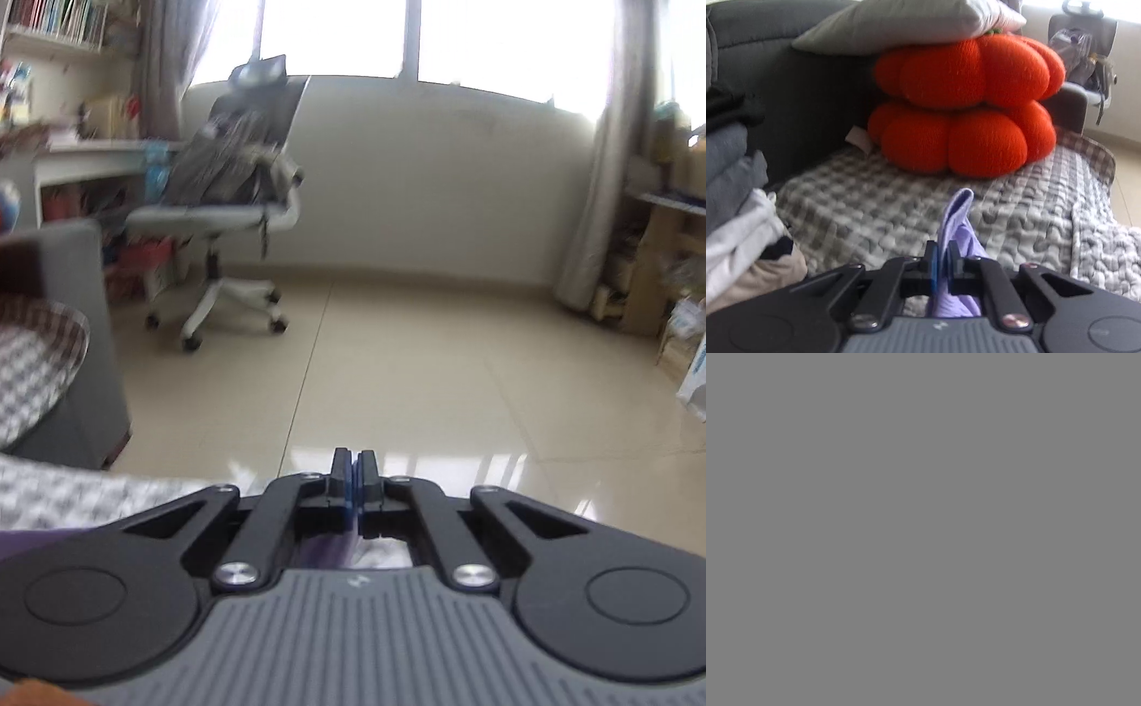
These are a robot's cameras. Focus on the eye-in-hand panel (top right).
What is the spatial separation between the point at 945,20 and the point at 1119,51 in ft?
6.48

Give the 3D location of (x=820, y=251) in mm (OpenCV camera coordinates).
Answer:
(-120, 85, 272)

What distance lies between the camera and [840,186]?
1.268ft

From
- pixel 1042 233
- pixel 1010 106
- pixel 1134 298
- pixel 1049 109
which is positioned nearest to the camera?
pixel 1134 298

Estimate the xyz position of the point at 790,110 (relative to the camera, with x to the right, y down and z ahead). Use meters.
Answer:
(-0.248, -0.123, 0.424)

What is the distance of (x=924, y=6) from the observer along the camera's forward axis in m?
0.30

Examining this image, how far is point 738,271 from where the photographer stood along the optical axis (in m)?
0.17

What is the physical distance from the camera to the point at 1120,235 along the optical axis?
0.23m

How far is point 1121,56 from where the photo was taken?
1.39 meters

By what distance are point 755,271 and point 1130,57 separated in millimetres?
2320

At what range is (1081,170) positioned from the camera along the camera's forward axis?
0.46 metres

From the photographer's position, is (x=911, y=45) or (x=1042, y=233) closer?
(x=1042, y=233)

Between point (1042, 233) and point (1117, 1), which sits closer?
point (1042, 233)

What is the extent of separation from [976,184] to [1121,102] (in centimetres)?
196.2

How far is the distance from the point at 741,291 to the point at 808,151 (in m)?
0.32

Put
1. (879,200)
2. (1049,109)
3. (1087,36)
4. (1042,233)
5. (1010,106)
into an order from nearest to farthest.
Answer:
(1042,233)
(879,200)
(1010,106)
(1049,109)
(1087,36)

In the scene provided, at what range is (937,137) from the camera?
0.39 meters

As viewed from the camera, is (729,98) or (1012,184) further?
(1012,184)

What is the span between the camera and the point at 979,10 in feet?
0.93

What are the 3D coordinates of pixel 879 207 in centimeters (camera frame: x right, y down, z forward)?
(-5.8, 4.2, 34.1)

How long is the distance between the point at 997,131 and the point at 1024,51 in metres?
0.14

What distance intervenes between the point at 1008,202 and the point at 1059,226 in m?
0.08

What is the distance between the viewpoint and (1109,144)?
5.502 ft
